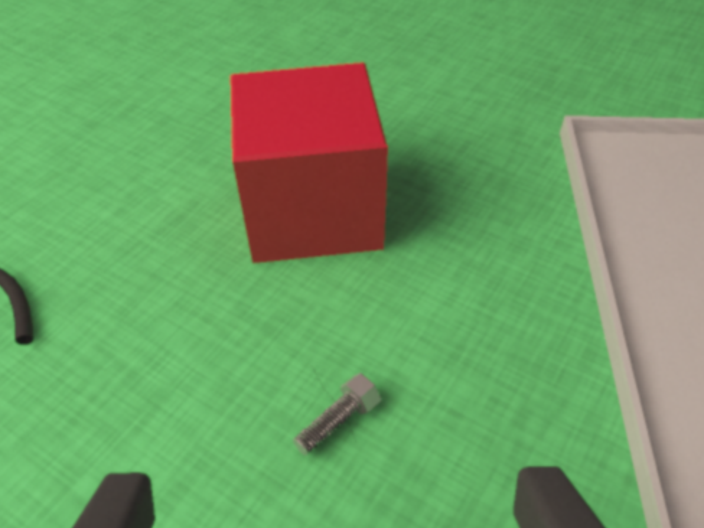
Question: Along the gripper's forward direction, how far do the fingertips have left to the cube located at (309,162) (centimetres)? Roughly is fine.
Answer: 13 cm.

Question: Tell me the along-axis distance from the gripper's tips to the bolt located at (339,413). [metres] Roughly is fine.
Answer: 0.09 m.

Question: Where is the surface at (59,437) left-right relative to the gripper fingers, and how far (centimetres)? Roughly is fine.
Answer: 10 cm to the left.

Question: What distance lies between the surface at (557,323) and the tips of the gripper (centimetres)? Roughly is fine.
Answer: 16 cm.

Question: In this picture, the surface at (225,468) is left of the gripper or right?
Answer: Left.

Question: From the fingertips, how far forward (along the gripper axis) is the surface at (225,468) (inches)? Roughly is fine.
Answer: 3 in.

